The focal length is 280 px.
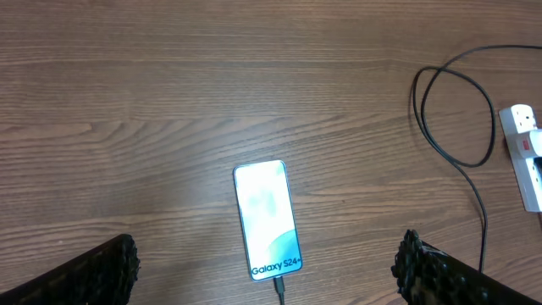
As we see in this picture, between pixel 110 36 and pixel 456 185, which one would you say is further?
pixel 456 185

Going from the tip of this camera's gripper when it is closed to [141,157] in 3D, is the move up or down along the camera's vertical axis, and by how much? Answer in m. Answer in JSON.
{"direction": "up", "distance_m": 0.028}

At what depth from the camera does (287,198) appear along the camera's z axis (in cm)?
39.7

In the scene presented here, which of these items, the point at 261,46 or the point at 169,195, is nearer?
the point at 169,195

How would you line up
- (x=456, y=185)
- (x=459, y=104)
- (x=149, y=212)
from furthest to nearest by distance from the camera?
1. (x=459, y=104)
2. (x=456, y=185)
3. (x=149, y=212)

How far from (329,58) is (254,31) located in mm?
133

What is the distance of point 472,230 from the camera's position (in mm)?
485

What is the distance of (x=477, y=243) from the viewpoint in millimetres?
483

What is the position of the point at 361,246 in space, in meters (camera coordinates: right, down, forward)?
(0.138, 0.144, 0.424)

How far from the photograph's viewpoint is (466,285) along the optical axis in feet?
0.217

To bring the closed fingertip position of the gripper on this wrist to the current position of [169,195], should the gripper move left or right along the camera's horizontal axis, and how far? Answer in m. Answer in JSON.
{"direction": "left", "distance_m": 0.135}

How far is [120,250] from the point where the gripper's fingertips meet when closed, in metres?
0.047

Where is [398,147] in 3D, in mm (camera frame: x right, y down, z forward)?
(219, -9, 475)

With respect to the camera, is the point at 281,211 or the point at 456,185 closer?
the point at 281,211

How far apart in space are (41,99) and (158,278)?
0.272 m

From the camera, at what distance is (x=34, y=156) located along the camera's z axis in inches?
13.15

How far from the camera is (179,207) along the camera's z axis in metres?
0.367

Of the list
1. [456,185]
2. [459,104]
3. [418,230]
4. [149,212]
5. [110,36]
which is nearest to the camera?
[149,212]

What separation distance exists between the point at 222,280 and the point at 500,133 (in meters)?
0.590

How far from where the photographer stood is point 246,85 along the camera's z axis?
422mm

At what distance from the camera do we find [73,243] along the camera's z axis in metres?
0.329

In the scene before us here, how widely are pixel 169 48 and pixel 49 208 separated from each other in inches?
10.26

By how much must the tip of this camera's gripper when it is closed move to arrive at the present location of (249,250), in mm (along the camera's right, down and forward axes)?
(-29, 98, 278)

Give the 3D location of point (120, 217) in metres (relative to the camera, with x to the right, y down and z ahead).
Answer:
(-0.192, 0.081, 0.347)

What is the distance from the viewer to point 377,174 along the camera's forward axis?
45.4cm

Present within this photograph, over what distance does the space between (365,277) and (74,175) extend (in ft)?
1.407

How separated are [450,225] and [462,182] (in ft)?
0.281
